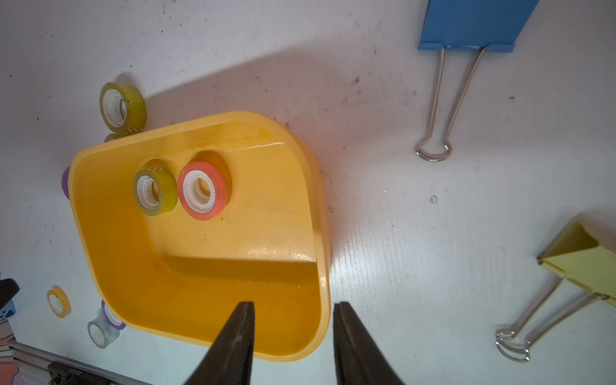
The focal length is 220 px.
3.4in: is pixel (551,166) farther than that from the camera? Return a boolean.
True

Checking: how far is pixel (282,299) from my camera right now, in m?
About 0.207m

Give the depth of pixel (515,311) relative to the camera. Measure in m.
About 0.159m

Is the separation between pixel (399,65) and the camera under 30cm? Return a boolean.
True

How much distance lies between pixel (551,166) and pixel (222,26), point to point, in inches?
About 10.5in

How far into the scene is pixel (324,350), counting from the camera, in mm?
About 223mm

